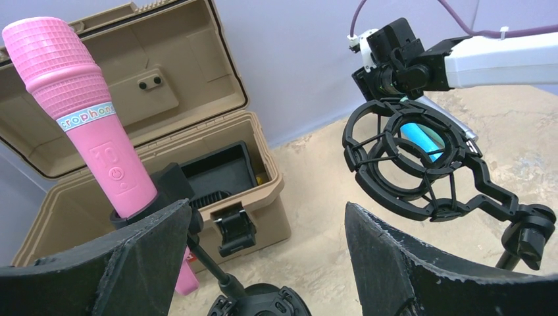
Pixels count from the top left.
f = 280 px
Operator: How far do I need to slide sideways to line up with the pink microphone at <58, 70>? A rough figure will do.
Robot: 136 mm left
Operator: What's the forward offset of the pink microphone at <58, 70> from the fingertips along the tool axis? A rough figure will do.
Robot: Approx. 82 mm
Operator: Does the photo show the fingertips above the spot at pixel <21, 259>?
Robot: Yes
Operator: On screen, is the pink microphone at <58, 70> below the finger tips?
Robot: No
